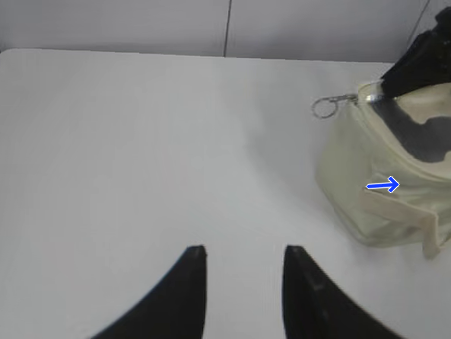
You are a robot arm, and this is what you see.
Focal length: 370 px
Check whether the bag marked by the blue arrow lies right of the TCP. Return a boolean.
True

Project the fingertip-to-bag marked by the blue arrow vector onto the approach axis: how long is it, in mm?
237 mm

